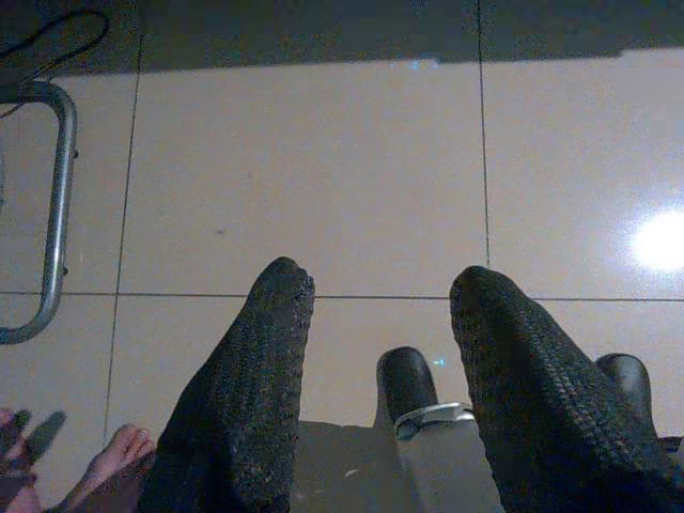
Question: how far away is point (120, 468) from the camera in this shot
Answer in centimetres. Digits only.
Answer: 61.1

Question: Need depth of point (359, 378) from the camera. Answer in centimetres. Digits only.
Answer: 63.5

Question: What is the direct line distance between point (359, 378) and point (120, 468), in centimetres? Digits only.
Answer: 35.5

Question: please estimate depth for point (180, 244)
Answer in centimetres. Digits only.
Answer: 69.3

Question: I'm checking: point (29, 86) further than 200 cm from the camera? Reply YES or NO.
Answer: NO

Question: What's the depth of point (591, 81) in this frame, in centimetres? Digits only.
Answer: 66.1

